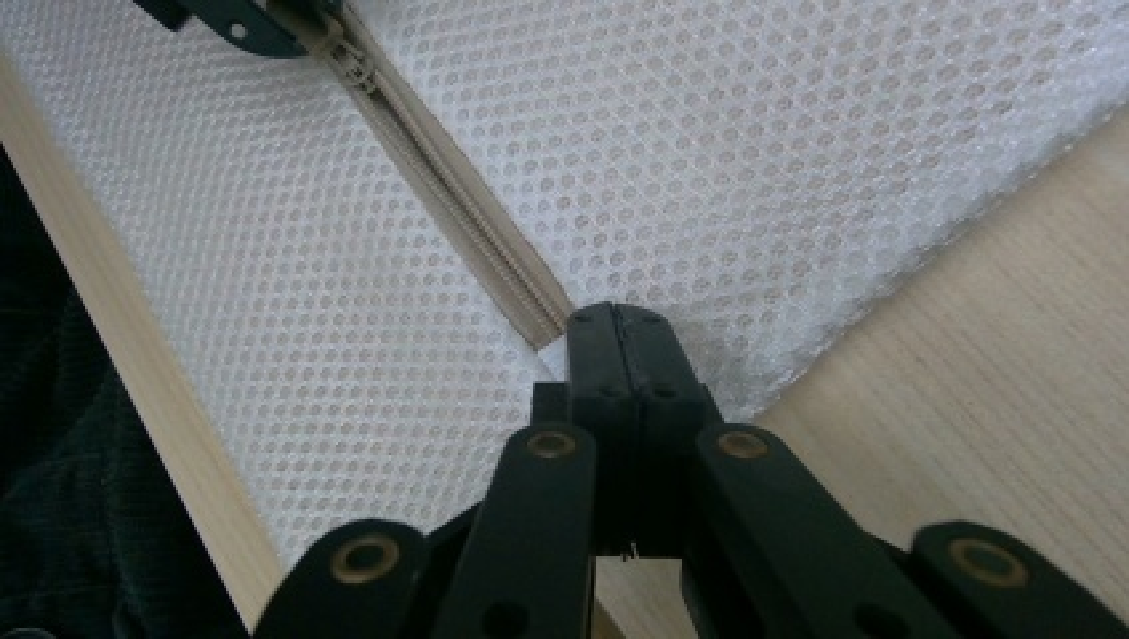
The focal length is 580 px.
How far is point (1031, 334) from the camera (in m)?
0.096
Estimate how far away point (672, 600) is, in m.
0.108
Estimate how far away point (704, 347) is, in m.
0.108
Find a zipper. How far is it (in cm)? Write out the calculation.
Pixel: (512, 272)
Edges: (405, 177), (451, 142)
Apparent size = √((451 − 405)² + (177 − 142)²) = 58 px
Physical size ≈ 1.3 cm
Distance = focal length × physical size ÷ apparent size = 580 × 1.3 ÷ 58 = 13.0 cm
